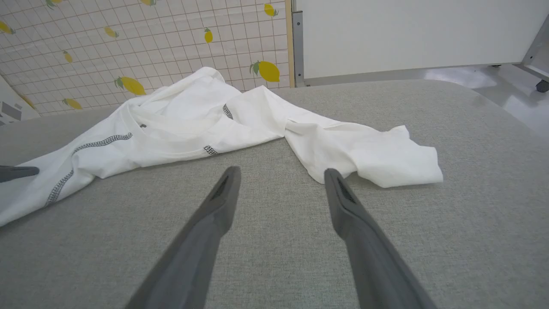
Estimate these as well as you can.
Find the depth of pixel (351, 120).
~292 millimetres.
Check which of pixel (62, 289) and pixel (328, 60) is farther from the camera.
Pixel (328, 60).
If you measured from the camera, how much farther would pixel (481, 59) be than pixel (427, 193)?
~797 millimetres.
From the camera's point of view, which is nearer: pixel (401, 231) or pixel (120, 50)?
Pixel (401, 231).
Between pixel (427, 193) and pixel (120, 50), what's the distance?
~1059 millimetres.
